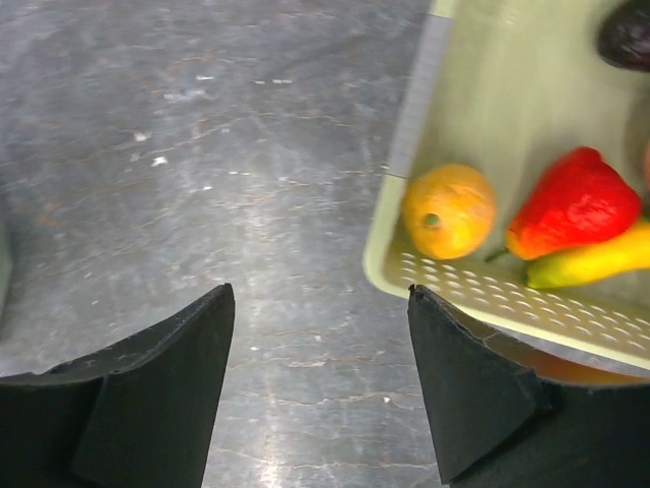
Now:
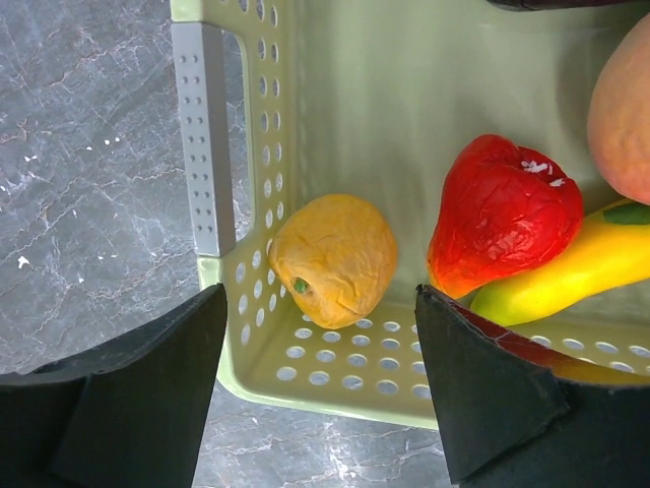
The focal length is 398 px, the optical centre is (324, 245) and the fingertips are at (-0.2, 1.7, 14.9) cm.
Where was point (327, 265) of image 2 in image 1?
[464, 208]
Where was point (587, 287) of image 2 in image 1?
[624, 263]
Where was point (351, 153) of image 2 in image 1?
[470, 141]
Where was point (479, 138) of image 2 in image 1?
[580, 148]
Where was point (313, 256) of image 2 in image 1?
[455, 199]
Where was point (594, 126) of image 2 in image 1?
out of view
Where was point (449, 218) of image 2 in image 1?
[550, 198]
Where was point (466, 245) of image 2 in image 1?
[561, 217]
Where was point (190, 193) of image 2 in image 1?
[403, 127]
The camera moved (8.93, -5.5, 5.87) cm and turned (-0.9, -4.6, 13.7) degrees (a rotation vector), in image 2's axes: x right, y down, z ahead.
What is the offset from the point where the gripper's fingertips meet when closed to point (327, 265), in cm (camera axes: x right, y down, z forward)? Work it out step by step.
Match in image 1: (464, 208)
Lens distortion: small
With the camera's turn undone = (464, 208) rotated by (0.9, 4.6, -13.7) degrees = (487, 163)
Parallax in x = 487 - 327 = 160 px
Pixels from centre = 487 - 324 = 163 px
Depth = (focal length · move right - pixels from centre · move ahead) / parallax = (398 · 8.93 - 163 · 5.87) / 160 = (3554.14 - 956.81) / 160 = 2597.33 / 160 = 16.2 cm
Right of the camera = (x - centre x) · depth / focal length = (327 - 324) · 16.2 / 398 = 0.1 cm
Down from the camera = (y - centre y) · depth / focal length = (265 - 245) · 16.2 / 398 = 0.8 cm
From the fingertips = (right, down, depth) - fingertips = (0.1, 0.8, 16.2) - (-0.2, 1.7, 14.9) = (0.3, -0.9, 1.3) cm
Is that point where the fingertips would close? maybe
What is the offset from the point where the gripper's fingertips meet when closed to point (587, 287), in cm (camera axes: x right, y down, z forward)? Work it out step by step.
Match in image 1: (624, 263)
Lens distortion: small
With the camera's turn undone = (624, 263) rotated by (0.9, 4.6, -13.7) degrees = (672, 177)
Parallax in y = 177 - 287 = -110 px
Pixels from centre = 177 - 245 = -68 px
Depth = (focal length · move down - pixels from centre · move ahead) / parallax = (398 · (-5.5) - (-68) · 5.87) / (-110) = (-2189 - (-399.16)) / (-110) = -1789.84 / (-110) = 16.3 cm
Right of the camera = (x - centre x) · depth / focal length = (587 - 324) · 16.3 / 398 = 10.8 cm
Down from the camera = (y - centre y) · depth / focal length = (287 - 245) · 16.3 / 398 = 1.7 cm
From the fingertips = (right, down, depth) - fingertips = (10.8, 1.7, 16.3) - (-0.2, 1.7, 14.9) = (11.0, 0.0, 1.4) cm
Is that point where the fingertips would close? no
